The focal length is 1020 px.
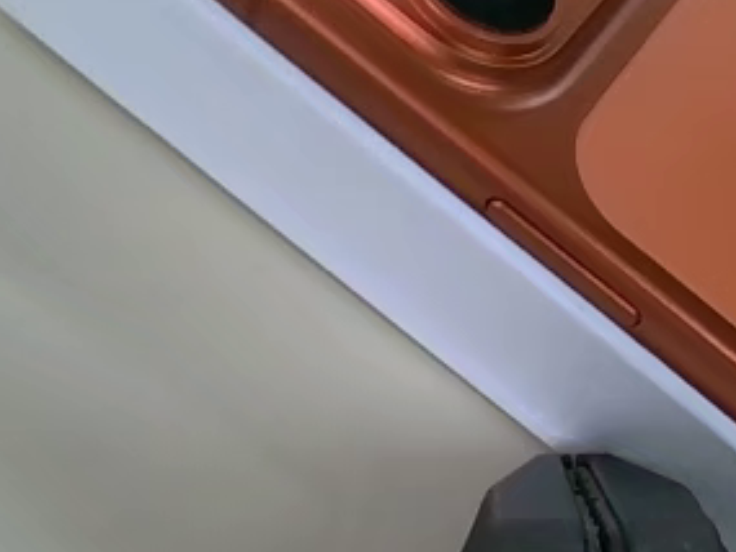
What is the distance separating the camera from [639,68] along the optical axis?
3.87 inches

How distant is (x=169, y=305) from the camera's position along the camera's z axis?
0.10 meters

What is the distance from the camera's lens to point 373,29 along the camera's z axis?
0.09 m

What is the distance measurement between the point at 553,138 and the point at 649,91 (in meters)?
0.01

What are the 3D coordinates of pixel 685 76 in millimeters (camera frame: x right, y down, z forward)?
(31, -20, 100)

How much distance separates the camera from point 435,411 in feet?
0.33

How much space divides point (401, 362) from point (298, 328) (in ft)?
0.04

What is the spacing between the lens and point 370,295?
100mm

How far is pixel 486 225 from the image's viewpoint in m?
0.09

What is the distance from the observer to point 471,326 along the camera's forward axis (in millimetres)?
94

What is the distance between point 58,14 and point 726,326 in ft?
0.22

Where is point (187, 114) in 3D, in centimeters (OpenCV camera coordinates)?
(-1.6, -1.4, 9.7)

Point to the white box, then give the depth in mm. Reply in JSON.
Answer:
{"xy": [427, 279], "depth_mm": 93}

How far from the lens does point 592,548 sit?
73 mm

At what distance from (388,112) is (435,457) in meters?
0.03
